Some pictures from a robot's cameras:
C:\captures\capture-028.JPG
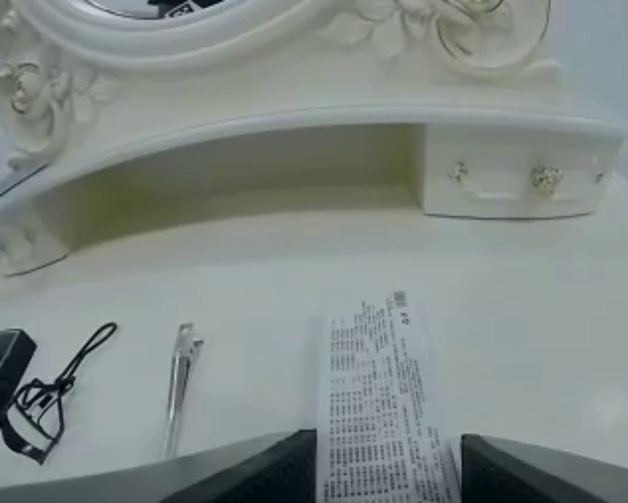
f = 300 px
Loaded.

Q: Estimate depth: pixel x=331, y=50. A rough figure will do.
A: approx. 0.27 meters
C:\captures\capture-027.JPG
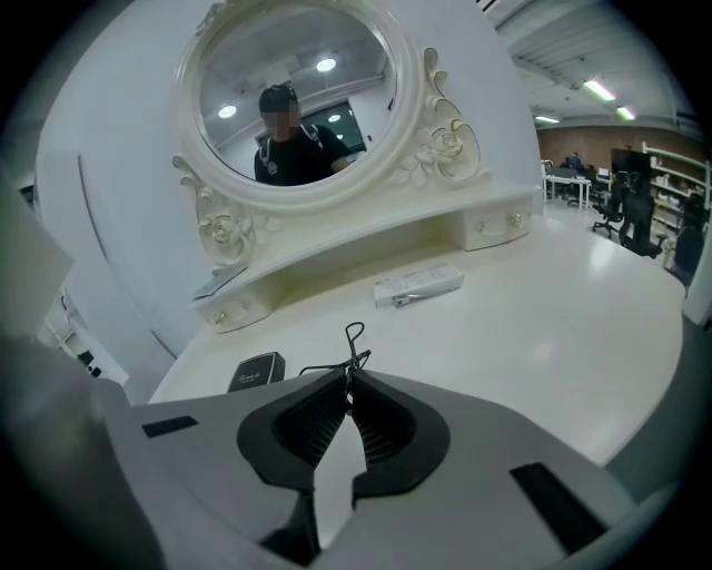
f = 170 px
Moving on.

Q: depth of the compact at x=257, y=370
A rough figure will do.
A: approx. 0.16 meters
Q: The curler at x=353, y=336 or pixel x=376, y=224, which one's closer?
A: the curler at x=353, y=336
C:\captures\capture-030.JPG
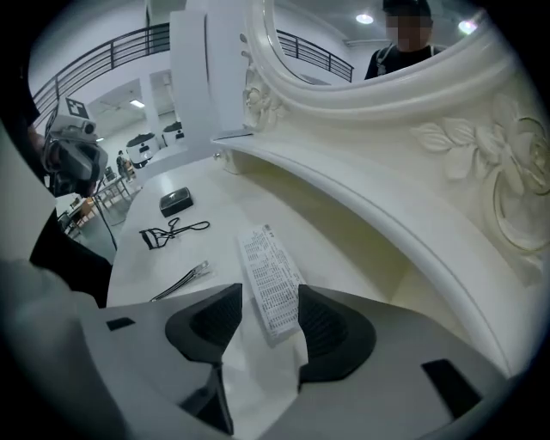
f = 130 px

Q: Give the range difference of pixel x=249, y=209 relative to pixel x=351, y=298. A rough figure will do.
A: approx. 0.15 meters
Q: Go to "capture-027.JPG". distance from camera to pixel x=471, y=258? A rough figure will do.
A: approx. 0.24 meters
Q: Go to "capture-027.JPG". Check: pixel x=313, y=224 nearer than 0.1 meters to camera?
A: nope
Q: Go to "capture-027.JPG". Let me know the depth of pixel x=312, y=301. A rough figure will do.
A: approx. 0.30 meters
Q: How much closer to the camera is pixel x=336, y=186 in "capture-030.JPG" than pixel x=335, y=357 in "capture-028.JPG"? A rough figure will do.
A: 0.04 meters
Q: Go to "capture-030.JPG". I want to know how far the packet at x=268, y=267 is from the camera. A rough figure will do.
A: approx. 0.13 meters
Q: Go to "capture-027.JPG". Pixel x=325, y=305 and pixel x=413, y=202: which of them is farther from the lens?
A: pixel x=413, y=202
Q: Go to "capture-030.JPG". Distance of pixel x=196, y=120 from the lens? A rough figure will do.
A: approx. 0.73 meters
